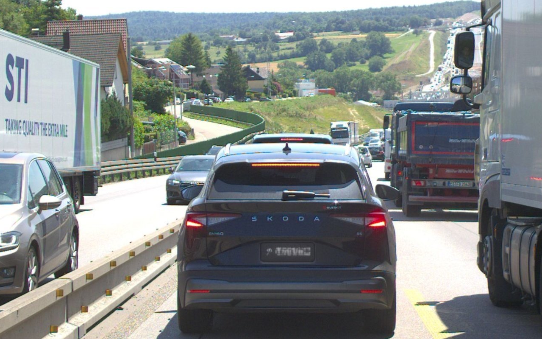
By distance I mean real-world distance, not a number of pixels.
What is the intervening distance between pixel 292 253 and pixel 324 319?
69cm

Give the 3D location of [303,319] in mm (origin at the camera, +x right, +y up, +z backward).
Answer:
(259, -1175, -11476)

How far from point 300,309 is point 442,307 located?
145 inches

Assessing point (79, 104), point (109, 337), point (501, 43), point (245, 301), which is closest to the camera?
point (245, 301)

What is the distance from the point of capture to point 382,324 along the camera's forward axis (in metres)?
11.6

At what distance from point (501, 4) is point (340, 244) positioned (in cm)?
495

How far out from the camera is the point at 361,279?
1108 cm

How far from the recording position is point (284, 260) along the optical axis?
36.6 ft

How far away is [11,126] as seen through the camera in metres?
28.3

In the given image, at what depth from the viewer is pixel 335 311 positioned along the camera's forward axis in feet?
36.7

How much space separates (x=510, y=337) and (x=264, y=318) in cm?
216

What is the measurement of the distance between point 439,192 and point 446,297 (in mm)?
19258

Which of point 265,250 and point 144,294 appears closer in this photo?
point 265,250

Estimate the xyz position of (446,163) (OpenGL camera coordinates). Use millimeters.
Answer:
(4074, 122, -33550)

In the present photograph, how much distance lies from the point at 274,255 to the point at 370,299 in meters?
0.87

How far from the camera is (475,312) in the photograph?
45.9ft

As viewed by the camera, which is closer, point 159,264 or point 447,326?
point 447,326

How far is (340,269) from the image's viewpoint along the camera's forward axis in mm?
11147

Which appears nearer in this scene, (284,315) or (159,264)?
(284,315)

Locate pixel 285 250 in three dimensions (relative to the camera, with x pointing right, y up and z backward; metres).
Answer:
(0.11, -0.62, -11.14)

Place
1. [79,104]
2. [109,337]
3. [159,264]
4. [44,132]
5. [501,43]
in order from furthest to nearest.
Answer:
[79,104]
[44,132]
[159,264]
[501,43]
[109,337]

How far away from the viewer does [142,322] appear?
13.2 metres

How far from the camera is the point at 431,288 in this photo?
16.4m
